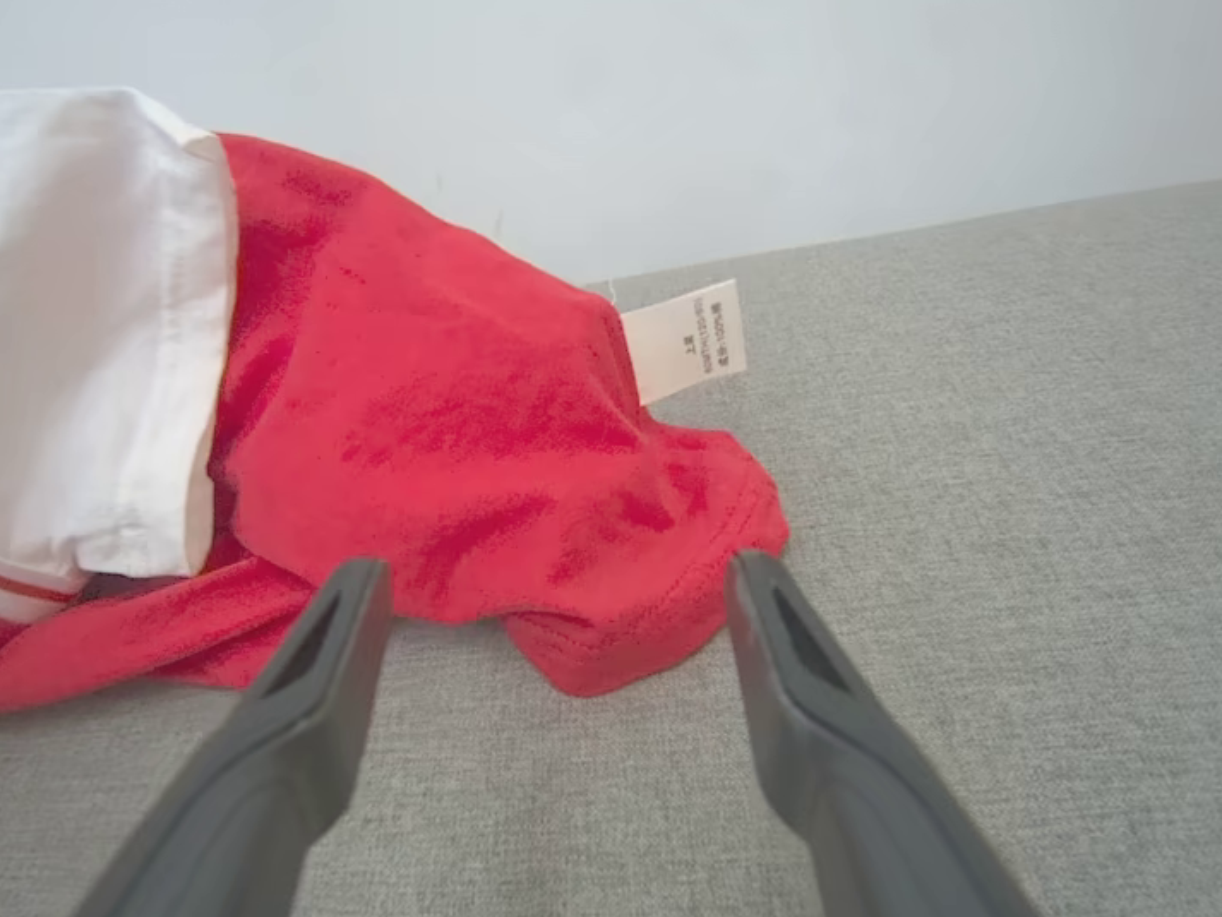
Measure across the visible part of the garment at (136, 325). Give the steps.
Actual size ≈ 14.6 cm
Edges: (135, 95), (138, 676)
Size in the image = √((138 − 135)² + (676 − 95)²) = 581 px
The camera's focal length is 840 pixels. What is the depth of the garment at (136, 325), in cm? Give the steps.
Depth = focal length × actual size / size in the image = 840 × 14.6 / 581 = 21.1 cm
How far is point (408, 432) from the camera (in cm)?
20.5
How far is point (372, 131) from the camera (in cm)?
55.2
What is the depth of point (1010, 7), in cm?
48.7
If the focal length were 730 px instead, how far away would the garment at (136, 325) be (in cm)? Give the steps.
Depth = focal length × actual size / size in the image = 730 × 14.6 / 581 = 18.3 cm
